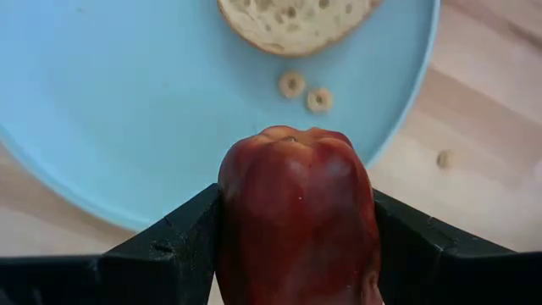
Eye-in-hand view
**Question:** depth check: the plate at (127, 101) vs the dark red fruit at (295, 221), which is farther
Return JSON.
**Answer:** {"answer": "plate"}

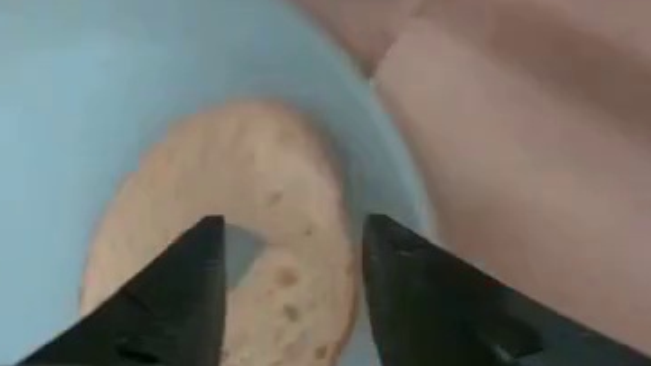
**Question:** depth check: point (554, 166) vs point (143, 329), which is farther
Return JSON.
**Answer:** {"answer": "point (554, 166)"}

